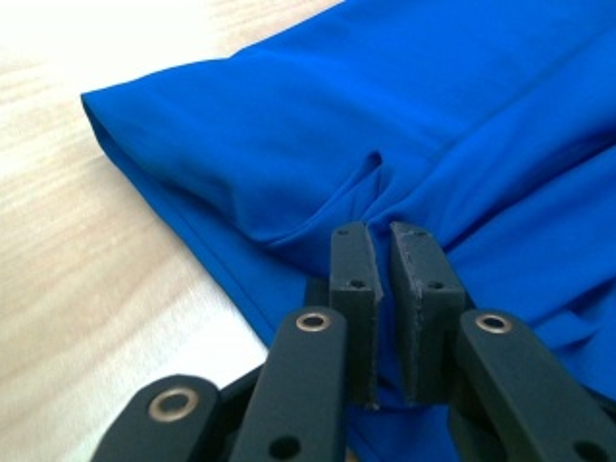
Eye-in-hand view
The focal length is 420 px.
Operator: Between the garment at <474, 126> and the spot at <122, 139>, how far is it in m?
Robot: approx. 0.105 metres
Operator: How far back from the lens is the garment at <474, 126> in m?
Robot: approx. 0.132 metres
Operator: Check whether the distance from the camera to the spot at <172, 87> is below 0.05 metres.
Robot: no
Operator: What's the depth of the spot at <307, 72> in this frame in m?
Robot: approx. 0.136 metres
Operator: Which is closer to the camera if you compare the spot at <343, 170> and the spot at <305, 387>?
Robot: the spot at <305, 387>
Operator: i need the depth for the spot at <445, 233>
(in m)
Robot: approx. 0.103 metres
